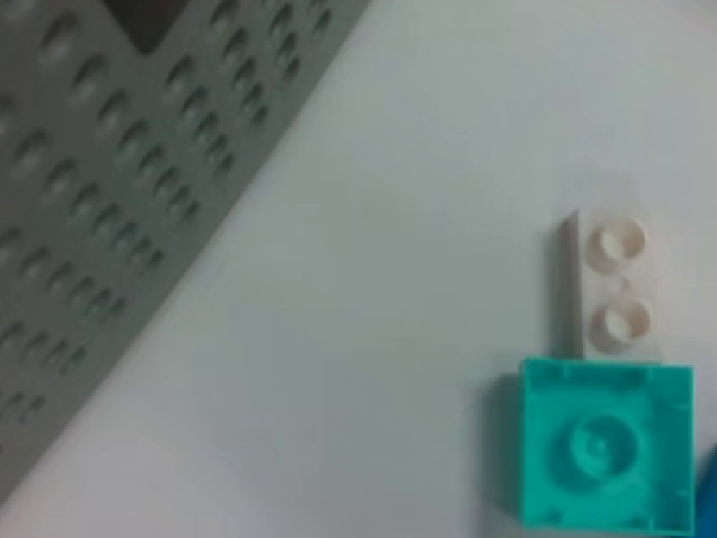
Please tell me the depth of the teal block at (593, 445) as seen from the camera. Answer in centimeters.

19.4

Which is nearer in depth, point (598, 173) or point (43, 155)?

point (43, 155)

Compute the depth of the white block at (611, 299) in camera coordinates. Answer in centimeters.

19.7

Say the depth of point (528, 139). Answer in centimeters.

21.1

Where along the depth axis is point (197, 330), counting from the camera? Answer in centimeters.

20.3

10 cm — is point (274, 374) closer than that to the camera? Yes or no?

No.

Depth estimate for point (654, 4), please. Answer in centimeters.

21.6

